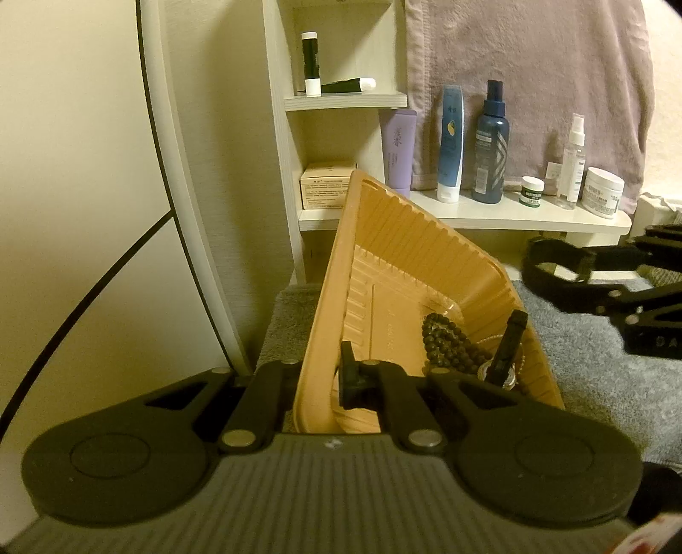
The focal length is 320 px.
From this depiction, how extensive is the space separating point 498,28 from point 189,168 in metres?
0.47

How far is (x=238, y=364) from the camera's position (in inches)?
22.50

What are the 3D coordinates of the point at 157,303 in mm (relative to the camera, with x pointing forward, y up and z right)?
(358, -40, -226)

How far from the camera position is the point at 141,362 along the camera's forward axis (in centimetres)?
31.5

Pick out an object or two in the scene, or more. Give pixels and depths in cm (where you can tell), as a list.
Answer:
- black beaded bracelet [448, 345]
- grey towel [597, 362]: 23.7 cm
- orange plastic tray [384, 238]: 32.8 cm

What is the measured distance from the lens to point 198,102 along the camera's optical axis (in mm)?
369

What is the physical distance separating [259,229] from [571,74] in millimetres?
513

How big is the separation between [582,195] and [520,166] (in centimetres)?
11.9

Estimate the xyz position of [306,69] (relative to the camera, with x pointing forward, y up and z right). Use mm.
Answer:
(288, 216, -30)

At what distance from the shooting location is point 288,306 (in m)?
0.36

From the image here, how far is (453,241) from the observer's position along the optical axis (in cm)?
32.4

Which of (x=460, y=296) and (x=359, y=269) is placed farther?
(x=460, y=296)

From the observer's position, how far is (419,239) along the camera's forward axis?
0.33m

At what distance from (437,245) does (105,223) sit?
0.36 m

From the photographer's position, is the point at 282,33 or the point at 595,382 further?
the point at 282,33

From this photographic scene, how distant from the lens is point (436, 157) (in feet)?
1.21

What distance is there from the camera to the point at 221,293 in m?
0.50

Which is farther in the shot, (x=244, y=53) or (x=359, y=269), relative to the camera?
(x=244, y=53)
